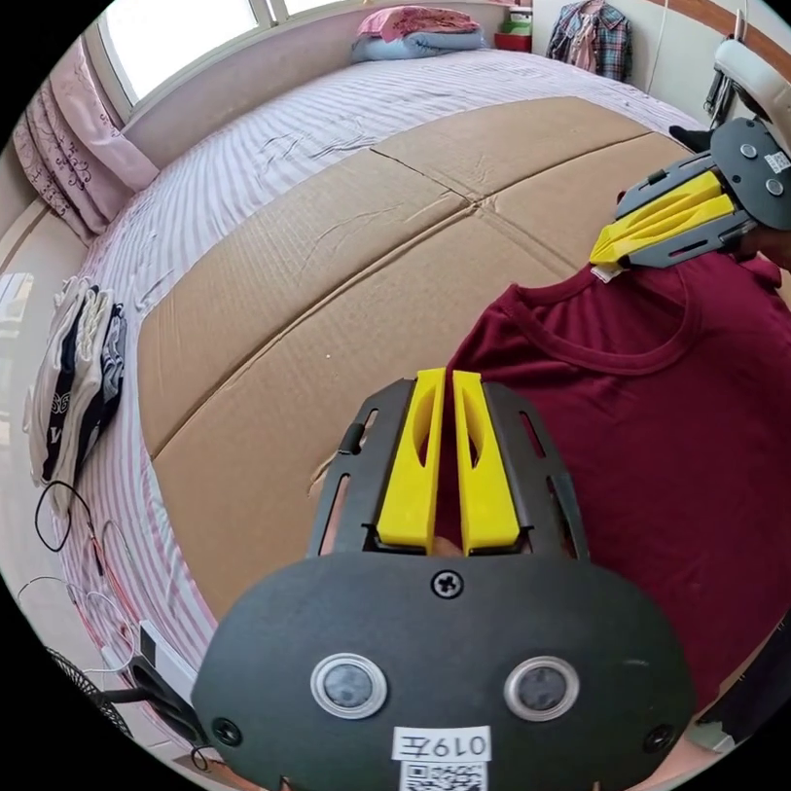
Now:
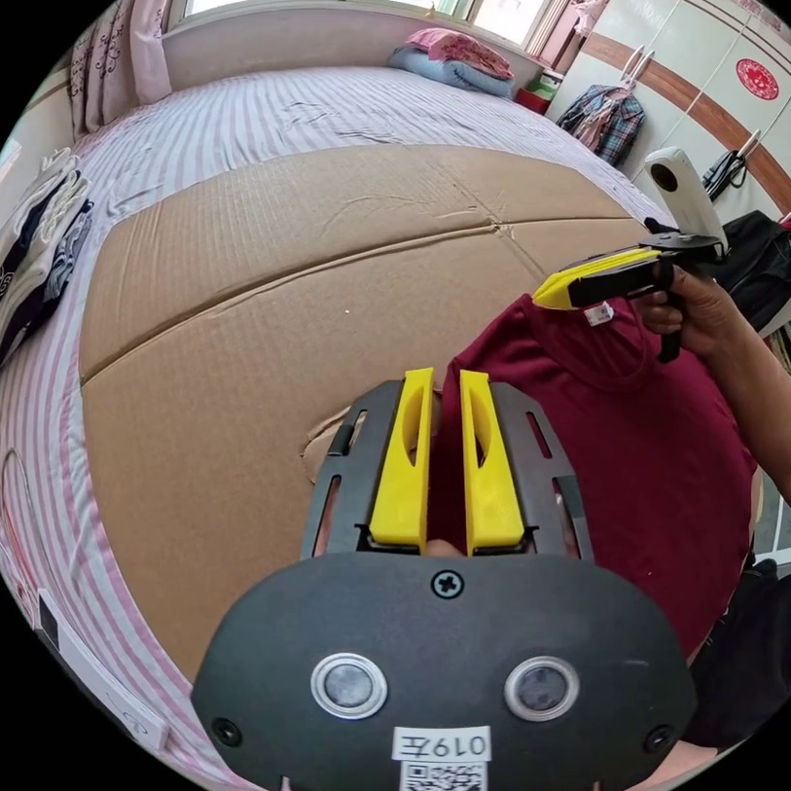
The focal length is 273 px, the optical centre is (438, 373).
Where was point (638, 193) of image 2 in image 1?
[655, 102]
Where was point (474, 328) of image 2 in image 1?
[453, 337]
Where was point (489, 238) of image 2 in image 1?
[469, 223]
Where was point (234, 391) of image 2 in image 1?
[254, 449]
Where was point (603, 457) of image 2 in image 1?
[624, 460]
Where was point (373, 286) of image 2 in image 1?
[347, 322]
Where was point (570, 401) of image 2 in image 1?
[576, 398]
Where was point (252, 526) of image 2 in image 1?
[282, 552]
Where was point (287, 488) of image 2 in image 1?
[301, 522]
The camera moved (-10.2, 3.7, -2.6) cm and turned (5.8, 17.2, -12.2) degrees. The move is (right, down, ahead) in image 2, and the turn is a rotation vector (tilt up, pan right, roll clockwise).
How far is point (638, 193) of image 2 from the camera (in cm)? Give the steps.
Same point in image 1: (655, 102)
Lens distortion: too large to triangulate
Estimated depth ~ 114.1 cm
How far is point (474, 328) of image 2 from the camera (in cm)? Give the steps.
Same point in image 1: (453, 337)
Lens distortion: small
Corrected for the turn = (453, 337) rotated by (-5.8, -17.2, 12.2) degrees = (375, 359)
Parallax in x = 375 - 474 = -99 px
Pixels from centre = 375 - 438 = -63 px
Depth = (focal length * move right - pixels from centre * move ahead) / parallax = (273 * (-10.2) - (-63) * (-2.6)) / (-99) = (-2784.6 - 163.8) / (-99) = -2948.4 / (-99) = 29.8 cm
